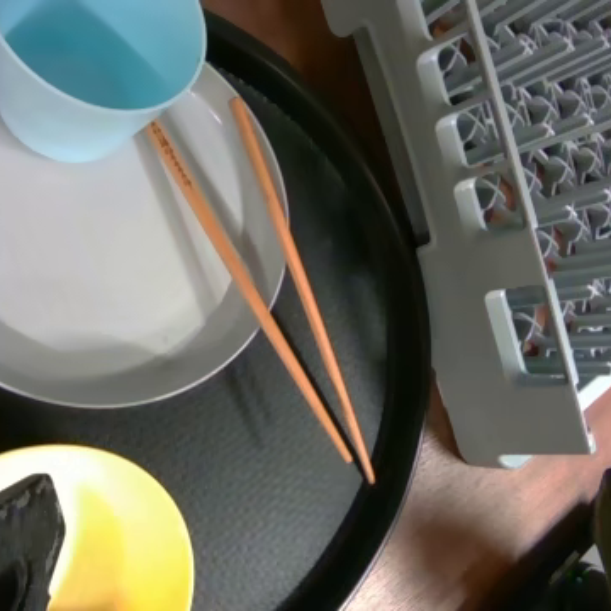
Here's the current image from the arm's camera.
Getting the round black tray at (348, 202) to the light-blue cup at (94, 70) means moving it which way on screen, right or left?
Left
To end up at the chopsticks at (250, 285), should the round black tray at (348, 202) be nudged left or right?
Left
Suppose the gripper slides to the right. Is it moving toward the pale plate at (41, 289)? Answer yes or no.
No
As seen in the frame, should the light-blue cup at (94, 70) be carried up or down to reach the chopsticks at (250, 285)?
Down
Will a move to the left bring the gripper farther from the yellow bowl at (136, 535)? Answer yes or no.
No
